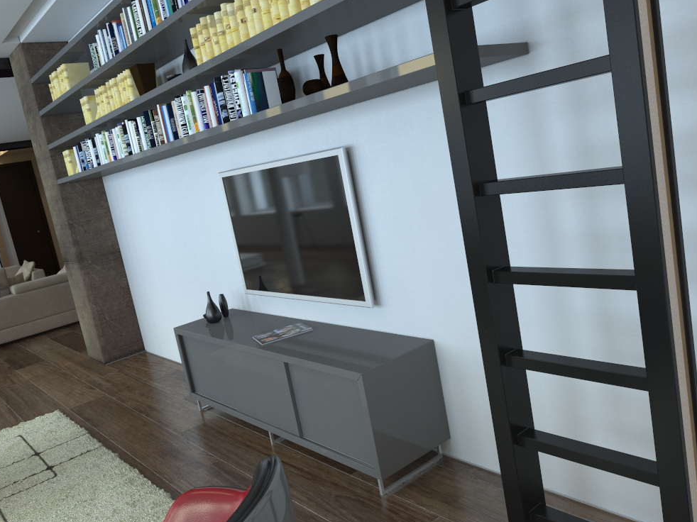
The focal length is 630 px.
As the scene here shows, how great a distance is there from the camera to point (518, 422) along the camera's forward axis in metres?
2.00

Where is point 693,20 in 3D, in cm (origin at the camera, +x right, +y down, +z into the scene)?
(97, -68, 177)

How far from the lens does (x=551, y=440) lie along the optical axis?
192cm

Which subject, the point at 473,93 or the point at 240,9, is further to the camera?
the point at 240,9

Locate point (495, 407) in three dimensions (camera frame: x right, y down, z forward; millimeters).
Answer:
(468, 466, 1998)

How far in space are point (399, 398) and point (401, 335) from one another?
1.28 ft

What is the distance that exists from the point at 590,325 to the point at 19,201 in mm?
15744

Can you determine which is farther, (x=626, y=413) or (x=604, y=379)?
(x=626, y=413)

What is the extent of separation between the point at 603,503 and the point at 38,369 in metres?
5.68

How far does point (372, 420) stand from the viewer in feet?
8.91

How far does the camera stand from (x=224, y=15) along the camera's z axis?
304 cm

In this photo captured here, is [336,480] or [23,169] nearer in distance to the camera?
[336,480]

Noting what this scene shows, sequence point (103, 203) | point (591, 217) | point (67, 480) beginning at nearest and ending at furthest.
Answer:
point (591, 217), point (67, 480), point (103, 203)

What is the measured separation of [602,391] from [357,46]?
1790 millimetres

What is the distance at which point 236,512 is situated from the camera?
1333mm

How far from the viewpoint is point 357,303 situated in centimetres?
323

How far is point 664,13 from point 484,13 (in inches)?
25.9

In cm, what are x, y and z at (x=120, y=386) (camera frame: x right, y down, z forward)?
(-190, 104, 525)

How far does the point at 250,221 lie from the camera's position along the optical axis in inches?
153

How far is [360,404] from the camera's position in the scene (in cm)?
280

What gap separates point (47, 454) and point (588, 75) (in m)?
3.90

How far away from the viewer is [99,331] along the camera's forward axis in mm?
5975

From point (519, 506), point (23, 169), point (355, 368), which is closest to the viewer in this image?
point (519, 506)
